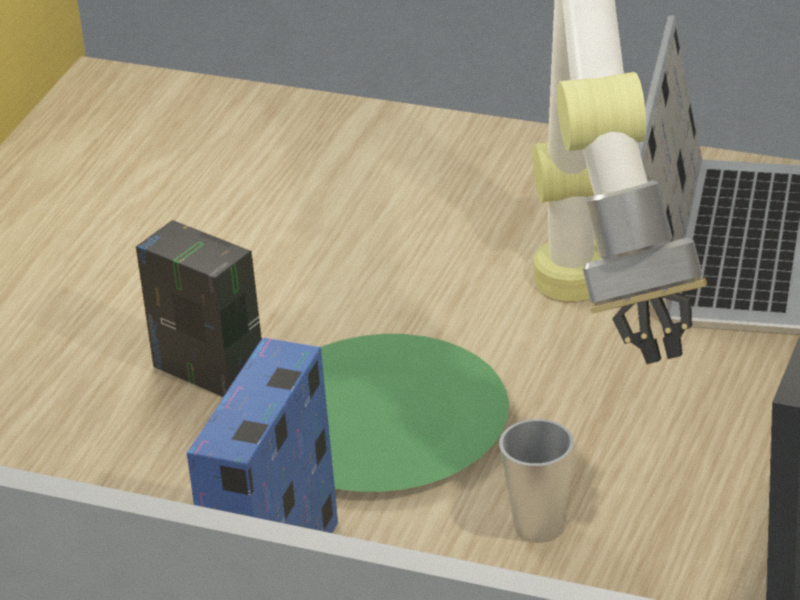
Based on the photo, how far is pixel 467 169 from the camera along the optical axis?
2945 millimetres

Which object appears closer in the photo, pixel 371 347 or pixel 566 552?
pixel 566 552

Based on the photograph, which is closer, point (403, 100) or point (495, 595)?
point (495, 595)

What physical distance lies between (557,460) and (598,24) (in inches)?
15.71

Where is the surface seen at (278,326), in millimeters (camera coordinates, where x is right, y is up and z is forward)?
(-129, -28, 2719)

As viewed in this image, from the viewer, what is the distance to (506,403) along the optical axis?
256.5 cm

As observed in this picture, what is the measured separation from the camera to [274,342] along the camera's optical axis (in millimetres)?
2339

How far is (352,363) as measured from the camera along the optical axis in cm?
264.2

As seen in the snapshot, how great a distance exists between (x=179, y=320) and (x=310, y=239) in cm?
29.0

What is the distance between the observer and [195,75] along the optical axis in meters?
3.15

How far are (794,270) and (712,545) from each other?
0.44m

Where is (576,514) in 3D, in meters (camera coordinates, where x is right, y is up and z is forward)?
(0.168, -0.205, 2.443)

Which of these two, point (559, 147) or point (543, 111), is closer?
point (559, 147)

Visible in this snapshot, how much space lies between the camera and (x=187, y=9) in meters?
4.99

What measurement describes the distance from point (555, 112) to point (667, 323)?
401mm

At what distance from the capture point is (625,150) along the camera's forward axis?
7.309 ft

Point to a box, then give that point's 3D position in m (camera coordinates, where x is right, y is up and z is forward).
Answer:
(270, 442), at (-0.113, -0.125, 2.244)

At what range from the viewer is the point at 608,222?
2226 millimetres
